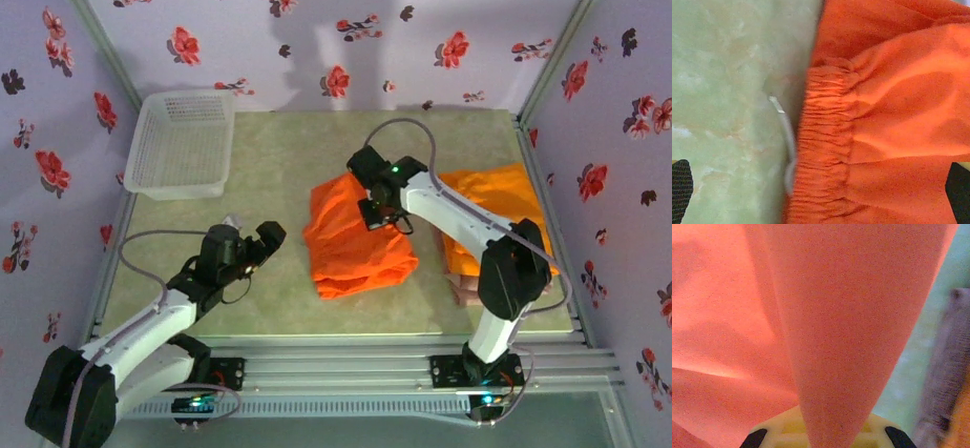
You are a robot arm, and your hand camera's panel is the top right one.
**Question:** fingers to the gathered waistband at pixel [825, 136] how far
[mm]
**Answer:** about 112 mm

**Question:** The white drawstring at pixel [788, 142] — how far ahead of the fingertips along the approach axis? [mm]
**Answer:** about 95 mm

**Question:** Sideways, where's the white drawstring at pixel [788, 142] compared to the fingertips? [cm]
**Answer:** left: 2.4 cm

